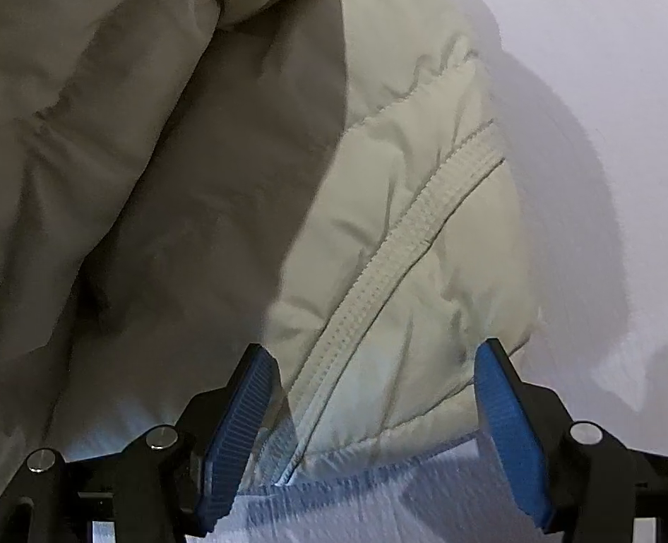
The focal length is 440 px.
[request] Guess how far the surface at (323, 58) is from the lens. A rough figure will do.
[reply] The camera is separated from the surface at (323, 58) by 13 cm.
[request] Where along the depth axis is the surface at (299, 8), counting from the camera? A rough figure will do.
[reply] The image puts the surface at (299, 8) at a depth of 14 cm.
[request] In this picture, how far from the camera is the surface at (426, 174)? A rough figure will do.
[reply] The surface at (426, 174) sits 13 cm from the camera.
[request] Estimate the real-world distance between the surface at (426, 174) and the surface at (299, 8). A rough figure will do.
[reply] The distance from the surface at (426, 174) to the surface at (299, 8) is 8 cm.
[request] Tell me if the surface at (461, 61) is nearer to the camera than 6 cm. Return a boolean.
[reply] false
